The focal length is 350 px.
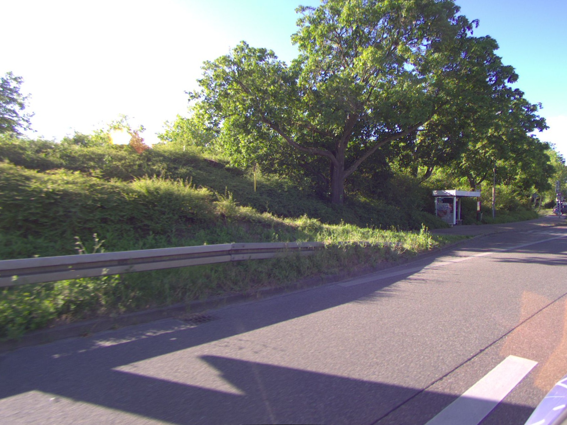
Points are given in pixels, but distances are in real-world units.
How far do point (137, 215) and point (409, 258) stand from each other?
7.31 m

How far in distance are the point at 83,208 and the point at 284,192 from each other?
866 centimetres

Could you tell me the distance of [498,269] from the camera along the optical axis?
8.56 metres

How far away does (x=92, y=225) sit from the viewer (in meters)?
6.64

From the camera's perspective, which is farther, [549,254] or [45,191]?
[549,254]

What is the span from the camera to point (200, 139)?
37.0 m

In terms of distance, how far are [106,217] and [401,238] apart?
8751 mm

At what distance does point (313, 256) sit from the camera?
7664 millimetres

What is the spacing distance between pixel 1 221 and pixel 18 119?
29.8 meters

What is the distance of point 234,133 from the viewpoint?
1802cm

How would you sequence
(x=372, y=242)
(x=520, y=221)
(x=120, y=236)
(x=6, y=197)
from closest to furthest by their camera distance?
(x=6, y=197), (x=120, y=236), (x=372, y=242), (x=520, y=221)

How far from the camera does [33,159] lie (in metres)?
11.0

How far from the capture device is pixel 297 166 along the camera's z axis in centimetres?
1592

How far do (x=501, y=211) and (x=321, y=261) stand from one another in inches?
1239

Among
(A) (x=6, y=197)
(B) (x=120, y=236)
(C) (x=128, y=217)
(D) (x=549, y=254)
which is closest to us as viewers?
(A) (x=6, y=197)

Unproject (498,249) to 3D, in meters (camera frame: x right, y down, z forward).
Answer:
(7.64, 1.27, 12.45)

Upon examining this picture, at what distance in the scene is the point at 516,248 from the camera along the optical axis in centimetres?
1295

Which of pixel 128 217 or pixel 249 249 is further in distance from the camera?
pixel 128 217

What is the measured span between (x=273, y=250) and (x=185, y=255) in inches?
71.3

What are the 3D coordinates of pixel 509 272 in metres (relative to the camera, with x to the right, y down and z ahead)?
(5.27, 1.34, 8.19)

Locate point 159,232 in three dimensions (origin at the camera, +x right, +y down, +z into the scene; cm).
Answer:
(-263, 42, 751)

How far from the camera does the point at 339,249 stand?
27.0ft

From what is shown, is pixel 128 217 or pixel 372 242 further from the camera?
pixel 372 242
